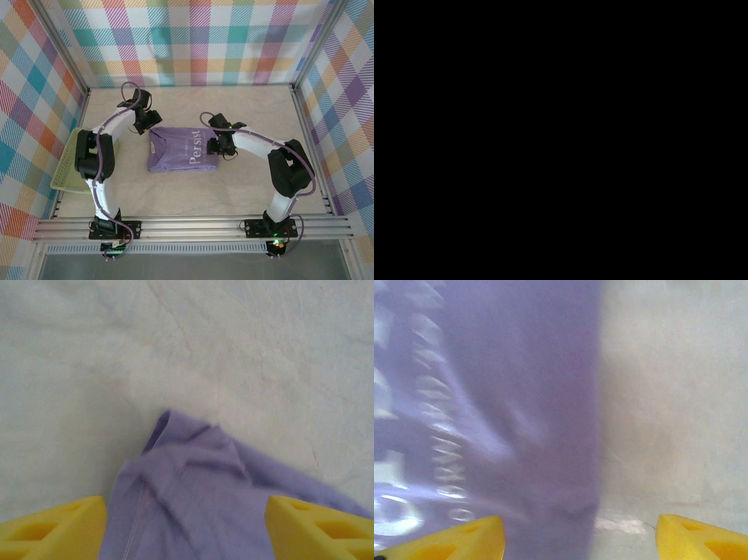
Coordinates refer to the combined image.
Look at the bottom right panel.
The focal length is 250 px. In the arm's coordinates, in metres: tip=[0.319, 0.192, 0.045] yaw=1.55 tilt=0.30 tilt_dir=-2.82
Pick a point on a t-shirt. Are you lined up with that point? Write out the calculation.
T-shirt: at (501, 407)
Where the gripper would land: (586, 488)
Error right in the image ≈ -0.041 m
Error up in the image ≈ 0.043 m
Image right, in the arm's axes = (cos(yaw), sin(yaw)) = (cos(1.55), sin(1.55)) = (0.021, 1.000)
Image up, in the arm's axes = (-sin(yaw), cos(yaw)) = (-1.000, 0.021)
Move = error right × image right + error up × image up = -0.041 × (0.021, 1.000) + 0.043 × (-1.000, 0.021) = (-0.044, -0.040) m
Target = tip + move = (0.319, 0.192) + (-0.044, -0.040) = (0.275, 0.152) m
Length of the move = √((-0.044)² + (-0.040)²) = 0.059 m
Lined up (within 0.02 m)? 0.059 ≥ 0.02, so no
